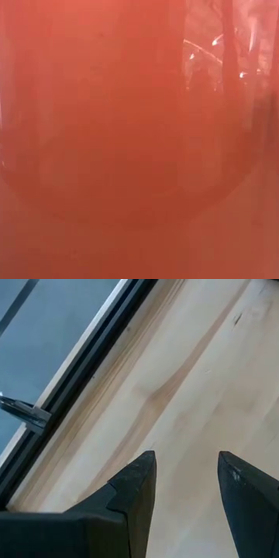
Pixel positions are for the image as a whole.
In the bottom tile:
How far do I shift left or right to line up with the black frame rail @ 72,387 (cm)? left 11.5 cm
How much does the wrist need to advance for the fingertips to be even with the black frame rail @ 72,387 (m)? about 0.176 m
